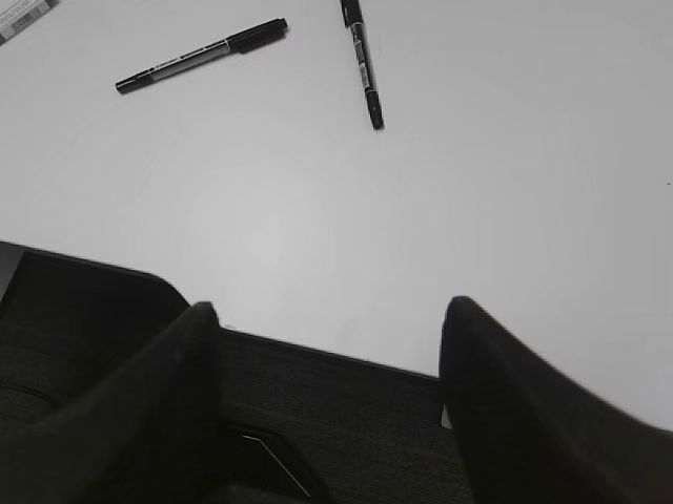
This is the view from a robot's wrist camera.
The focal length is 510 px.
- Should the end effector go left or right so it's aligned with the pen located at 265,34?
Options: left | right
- left
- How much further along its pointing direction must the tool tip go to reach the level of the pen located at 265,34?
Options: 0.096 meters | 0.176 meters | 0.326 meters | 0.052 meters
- 0.326 meters
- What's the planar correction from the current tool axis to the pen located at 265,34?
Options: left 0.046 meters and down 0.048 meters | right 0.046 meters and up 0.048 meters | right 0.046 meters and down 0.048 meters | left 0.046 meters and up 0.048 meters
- left 0.046 meters and up 0.048 meters
